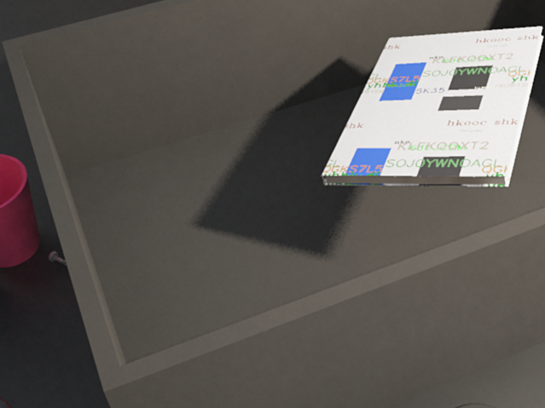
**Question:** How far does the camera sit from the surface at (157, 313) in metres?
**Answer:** 0.696

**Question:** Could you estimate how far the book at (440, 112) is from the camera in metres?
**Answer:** 0.674

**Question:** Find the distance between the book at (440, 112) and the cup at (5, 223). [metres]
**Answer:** 0.404

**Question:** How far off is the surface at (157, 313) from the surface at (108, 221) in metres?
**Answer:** 0.132

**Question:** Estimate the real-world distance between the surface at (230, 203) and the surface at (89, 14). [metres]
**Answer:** 0.429

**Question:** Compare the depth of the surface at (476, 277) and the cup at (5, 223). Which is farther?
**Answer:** cup at (5, 223)

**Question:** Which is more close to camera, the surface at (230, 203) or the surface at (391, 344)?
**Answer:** surface at (391, 344)

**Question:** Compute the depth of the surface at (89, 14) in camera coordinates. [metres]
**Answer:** 1.058

